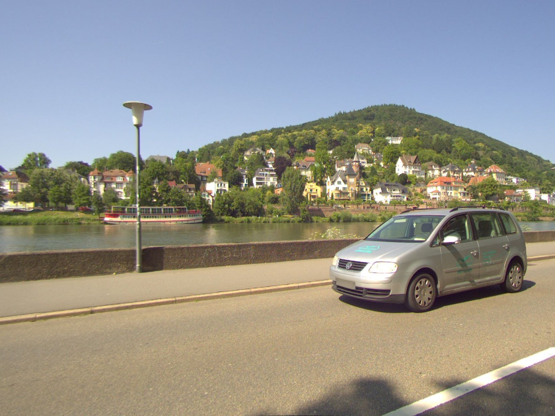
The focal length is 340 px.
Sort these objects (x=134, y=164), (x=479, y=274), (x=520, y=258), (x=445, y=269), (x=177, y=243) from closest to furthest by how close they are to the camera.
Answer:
(x=445, y=269) < (x=479, y=274) < (x=520, y=258) < (x=134, y=164) < (x=177, y=243)

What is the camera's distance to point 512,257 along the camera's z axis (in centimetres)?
648

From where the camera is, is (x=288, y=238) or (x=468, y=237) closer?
(x=468, y=237)

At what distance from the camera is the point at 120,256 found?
8450 millimetres

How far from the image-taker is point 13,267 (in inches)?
297

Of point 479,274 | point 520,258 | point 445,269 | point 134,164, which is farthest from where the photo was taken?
point 134,164

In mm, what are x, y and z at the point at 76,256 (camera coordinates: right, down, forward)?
(-4521, 1047, 8048)

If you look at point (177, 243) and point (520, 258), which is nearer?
point (520, 258)

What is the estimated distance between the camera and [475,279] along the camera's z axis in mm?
5762

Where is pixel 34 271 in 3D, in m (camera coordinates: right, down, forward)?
(-5.22, 1.32, 7.73)

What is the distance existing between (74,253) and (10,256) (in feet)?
3.70

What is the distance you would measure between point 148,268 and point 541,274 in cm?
986

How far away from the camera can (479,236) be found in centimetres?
571

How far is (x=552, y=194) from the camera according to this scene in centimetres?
1816

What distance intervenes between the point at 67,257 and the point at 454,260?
8.08 meters

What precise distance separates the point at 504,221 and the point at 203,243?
23.8 feet

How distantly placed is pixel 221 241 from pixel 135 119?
12.3ft

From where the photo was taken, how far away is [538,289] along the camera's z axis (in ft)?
20.9

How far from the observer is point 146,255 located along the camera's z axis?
8736 mm

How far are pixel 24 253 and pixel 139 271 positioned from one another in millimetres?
2275

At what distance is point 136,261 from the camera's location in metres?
8.54

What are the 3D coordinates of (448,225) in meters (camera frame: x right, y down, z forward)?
(3.76, 0.38, 7.27)

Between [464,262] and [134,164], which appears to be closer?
[464,262]
